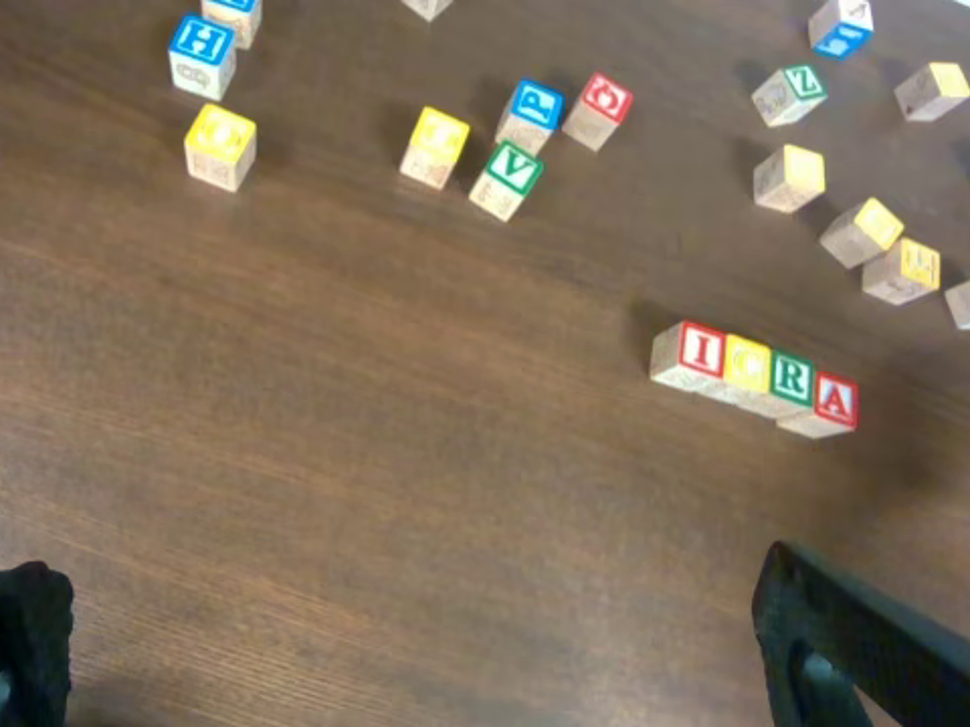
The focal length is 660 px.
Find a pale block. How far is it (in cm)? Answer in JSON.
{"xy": [789, 180], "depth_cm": 44.0}
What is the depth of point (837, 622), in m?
0.08
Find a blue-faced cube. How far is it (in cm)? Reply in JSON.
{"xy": [847, 29], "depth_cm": 51.0}
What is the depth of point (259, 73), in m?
0.41
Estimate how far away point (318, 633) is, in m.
0.32
